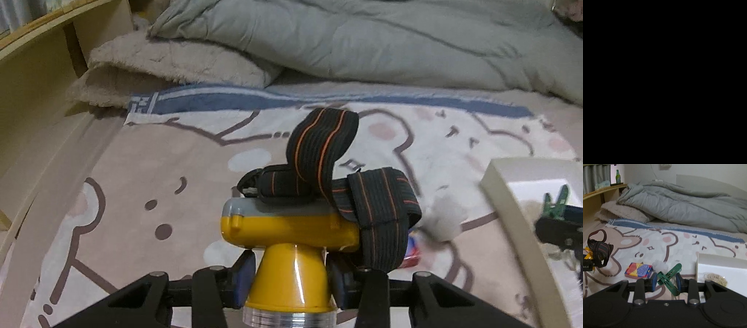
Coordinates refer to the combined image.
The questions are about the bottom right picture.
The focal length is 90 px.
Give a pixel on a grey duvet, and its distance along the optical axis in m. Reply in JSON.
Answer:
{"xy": [690, 205], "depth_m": 0.650}

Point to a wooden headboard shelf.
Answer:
(589,198)

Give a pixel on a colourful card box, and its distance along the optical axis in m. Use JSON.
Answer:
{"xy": [639, 270], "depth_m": 0.310}

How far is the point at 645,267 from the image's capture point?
0.324 meters

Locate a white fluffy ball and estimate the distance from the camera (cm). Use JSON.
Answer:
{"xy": [659, 266], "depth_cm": 28.5}

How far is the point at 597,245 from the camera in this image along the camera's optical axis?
17.0 cm

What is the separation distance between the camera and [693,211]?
24.46 inches

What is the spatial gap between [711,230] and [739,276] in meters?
0.385

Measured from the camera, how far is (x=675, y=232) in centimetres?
49.5

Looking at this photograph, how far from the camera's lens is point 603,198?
0.865 metres

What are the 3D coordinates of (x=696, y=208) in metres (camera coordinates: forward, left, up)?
(0.632, -0.227, 0.283)

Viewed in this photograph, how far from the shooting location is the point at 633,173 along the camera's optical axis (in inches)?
37.79

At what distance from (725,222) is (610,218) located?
2.892 ft

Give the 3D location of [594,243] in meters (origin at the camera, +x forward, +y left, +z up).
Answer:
(0.173, 0.162, 0.010)

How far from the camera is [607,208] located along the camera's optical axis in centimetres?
58.6

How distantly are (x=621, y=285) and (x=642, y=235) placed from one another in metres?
0.445

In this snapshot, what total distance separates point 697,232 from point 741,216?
1.463ft

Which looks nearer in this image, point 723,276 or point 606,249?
point 606,249

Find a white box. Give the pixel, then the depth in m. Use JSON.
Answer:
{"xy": [725, 268], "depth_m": 0.317}

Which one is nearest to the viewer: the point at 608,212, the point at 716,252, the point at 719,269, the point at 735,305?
the point at 735,305

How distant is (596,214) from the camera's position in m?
0.656

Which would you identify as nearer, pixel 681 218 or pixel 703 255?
pixel 703 255

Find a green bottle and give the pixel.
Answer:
[618, 176]
